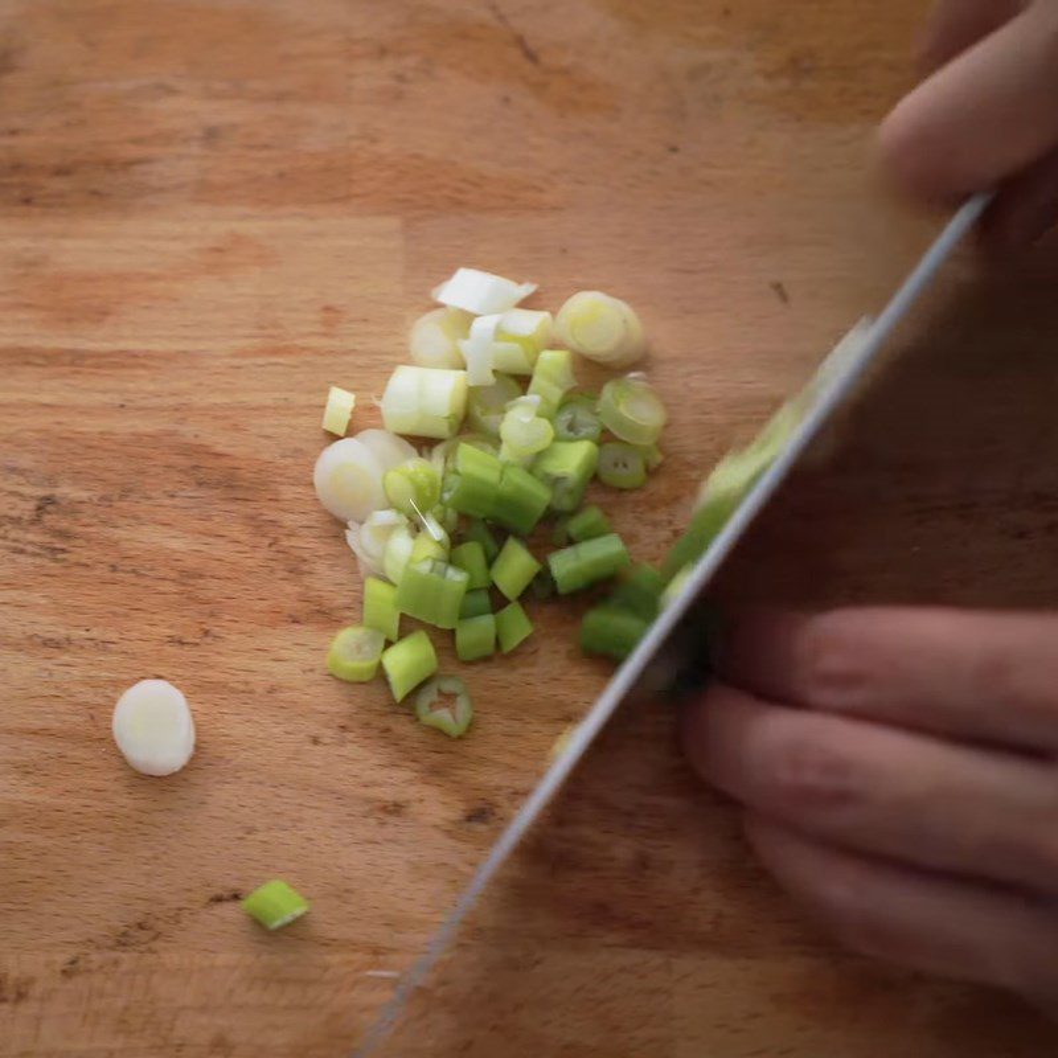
By my estimate, the green scallion piece at column 587, row 562 is 270 mm from the camera.
Looking through the camera, the chopped green onion at column 601, row 329 is about 277 mm away.
The distance between the lens and the white scallion slice at column 482, row 292 is 280 mm.
Measured point to point, the green scallion piece at column 587, row 562 and the white scallion slice at column 482, row 292 are 45 mm apart.
Measured point to point, the chopped green onion at column 601, row 329 and the point at column 109, row 31 are 95 mm apart.
The Euclidean distance from the point at column 500, row 210 to the point at column 811, row 476 measures 64 mm.
